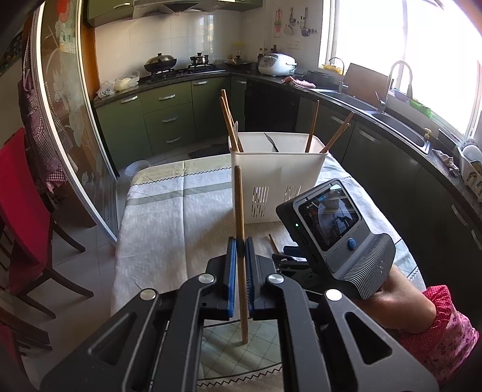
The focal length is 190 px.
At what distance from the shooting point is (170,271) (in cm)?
27.6

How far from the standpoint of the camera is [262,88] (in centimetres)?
123.0

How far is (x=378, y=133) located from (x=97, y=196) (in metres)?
1.548

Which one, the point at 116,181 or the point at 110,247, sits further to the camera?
the point at 116,181

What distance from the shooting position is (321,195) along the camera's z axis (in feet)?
0.571

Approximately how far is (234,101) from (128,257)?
5.673ft

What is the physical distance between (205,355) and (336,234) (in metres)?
0.230

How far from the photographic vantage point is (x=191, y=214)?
36.3 cm

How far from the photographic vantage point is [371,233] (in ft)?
0.540

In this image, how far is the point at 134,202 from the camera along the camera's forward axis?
0.384 m

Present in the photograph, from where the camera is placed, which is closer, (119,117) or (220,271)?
(220,271)

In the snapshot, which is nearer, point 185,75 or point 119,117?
point 119,117

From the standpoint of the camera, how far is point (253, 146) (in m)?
0.289

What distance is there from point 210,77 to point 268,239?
1648 millimetres

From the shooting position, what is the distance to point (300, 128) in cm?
110.3

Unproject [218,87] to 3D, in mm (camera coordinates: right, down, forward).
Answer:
(-196, -1052, 1538)

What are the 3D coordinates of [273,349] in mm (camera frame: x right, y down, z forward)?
(48, 212, 191)
